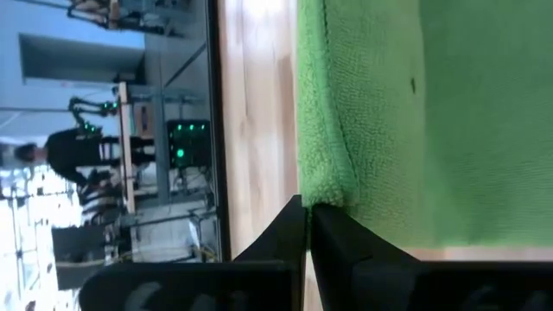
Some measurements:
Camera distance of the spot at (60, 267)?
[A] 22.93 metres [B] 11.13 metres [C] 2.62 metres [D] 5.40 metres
C
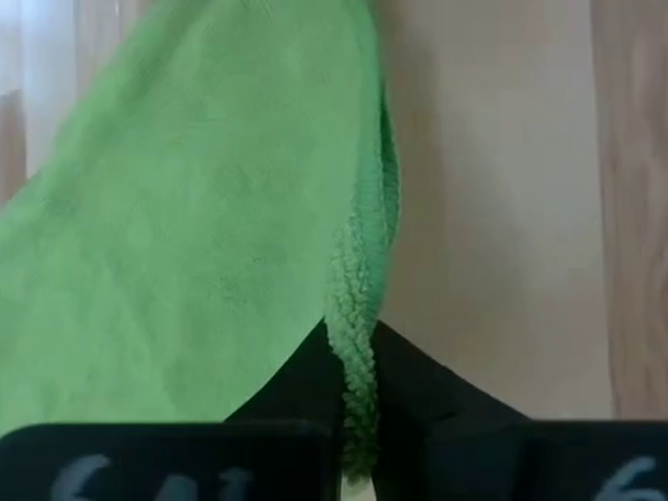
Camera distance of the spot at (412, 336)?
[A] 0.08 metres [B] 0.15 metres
B
